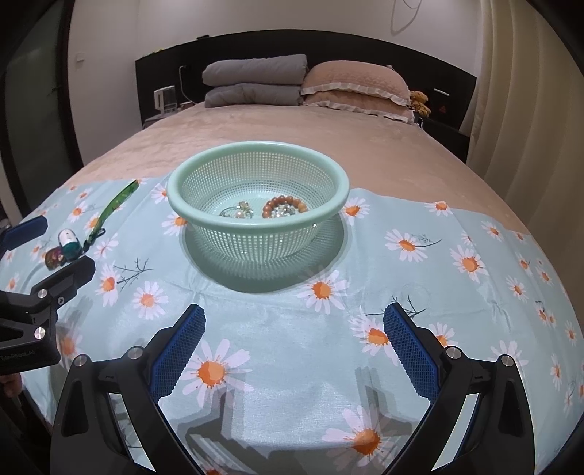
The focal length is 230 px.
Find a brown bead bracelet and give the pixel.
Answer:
(285,204)

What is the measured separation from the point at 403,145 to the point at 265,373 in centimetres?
75.1

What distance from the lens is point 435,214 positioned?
32.3 cm

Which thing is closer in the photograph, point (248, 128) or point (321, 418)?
point (321, 418)

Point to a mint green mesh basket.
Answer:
(255, 175)

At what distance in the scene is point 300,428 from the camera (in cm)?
12.3

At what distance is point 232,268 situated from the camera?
238 millimetres

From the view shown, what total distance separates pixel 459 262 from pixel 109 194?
63.7 cm

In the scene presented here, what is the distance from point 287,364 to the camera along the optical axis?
166 mm

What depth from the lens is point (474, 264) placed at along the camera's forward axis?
0.237 m

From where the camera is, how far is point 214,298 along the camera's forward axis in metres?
0.209

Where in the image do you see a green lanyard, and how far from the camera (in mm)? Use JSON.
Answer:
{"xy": [116, 204], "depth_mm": 320}

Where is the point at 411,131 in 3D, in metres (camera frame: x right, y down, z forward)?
(0.583, -0.538, 0.877)

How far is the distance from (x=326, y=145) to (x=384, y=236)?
0.369 meters

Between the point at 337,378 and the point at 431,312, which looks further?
the point at 431,312

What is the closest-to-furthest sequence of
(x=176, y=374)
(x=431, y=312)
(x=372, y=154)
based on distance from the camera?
(x=176, y=374)
(x=431, y=312)
(x=372, y=154)

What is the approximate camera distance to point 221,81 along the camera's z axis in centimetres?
107.0

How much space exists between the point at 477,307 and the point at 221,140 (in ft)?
2.151

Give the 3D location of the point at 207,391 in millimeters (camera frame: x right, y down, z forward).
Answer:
(-66, 117, 140)

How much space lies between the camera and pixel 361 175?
0.417 m

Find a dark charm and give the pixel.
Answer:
[54, 257]
